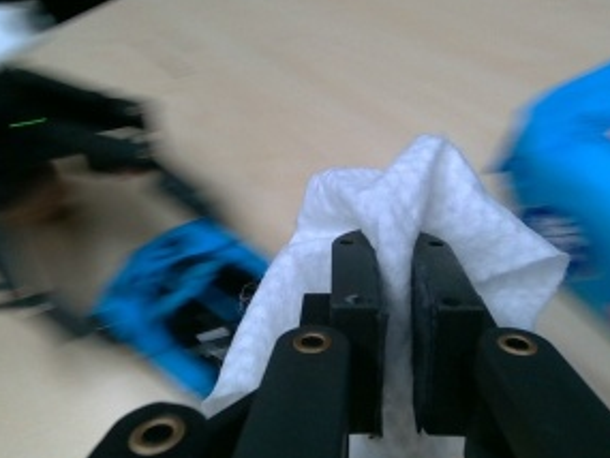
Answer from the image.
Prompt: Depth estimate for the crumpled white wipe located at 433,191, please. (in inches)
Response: I'd estimate 3.8 inches.

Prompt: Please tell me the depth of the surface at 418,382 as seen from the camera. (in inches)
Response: It's roughly 3.1 inches from the lens.

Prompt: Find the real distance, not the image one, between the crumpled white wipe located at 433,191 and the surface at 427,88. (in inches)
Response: ~8.5 inches

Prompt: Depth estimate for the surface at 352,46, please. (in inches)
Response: 13.5 inches from the camera.

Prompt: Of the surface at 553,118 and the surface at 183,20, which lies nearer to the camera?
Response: The surface at 553,118, I think.

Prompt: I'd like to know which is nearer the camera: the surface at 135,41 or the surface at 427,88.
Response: the surface at 427,88

